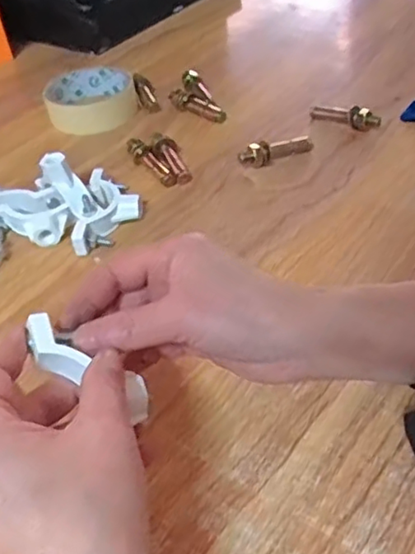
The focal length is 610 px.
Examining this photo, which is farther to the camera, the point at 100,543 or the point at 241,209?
the point at 241,209

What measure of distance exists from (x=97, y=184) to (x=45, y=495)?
31.2cm

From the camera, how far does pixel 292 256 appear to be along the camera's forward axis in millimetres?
421

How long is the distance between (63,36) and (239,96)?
25.9cm

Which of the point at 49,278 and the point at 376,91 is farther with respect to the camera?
the point at 376,91

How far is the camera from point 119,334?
11.09 inches

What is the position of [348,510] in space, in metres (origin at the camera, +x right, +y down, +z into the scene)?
(0.066, 0.108, 0.286)

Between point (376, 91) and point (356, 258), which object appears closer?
point (356, 258)

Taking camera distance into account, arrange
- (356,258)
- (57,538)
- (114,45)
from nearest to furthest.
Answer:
(57,538)
(356,258)
(114,45)

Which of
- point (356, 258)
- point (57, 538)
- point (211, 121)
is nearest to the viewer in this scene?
point (57, 538)

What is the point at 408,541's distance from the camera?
272 millimetres

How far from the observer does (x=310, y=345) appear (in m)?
0.283

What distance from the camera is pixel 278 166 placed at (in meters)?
0.501

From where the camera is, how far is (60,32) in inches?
29.42

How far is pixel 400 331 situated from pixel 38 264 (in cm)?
26.8

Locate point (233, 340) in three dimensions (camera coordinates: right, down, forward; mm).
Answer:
(12, 28, 277)

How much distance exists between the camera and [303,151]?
50.8 centimetres

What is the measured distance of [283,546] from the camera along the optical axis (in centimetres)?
27.8

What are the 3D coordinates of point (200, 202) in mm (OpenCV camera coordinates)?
(-5, -60, 484)

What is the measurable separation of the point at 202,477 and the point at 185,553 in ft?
0.120

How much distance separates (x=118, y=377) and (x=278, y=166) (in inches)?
11.27

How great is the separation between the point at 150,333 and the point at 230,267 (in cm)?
4.8

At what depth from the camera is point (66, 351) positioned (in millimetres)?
276
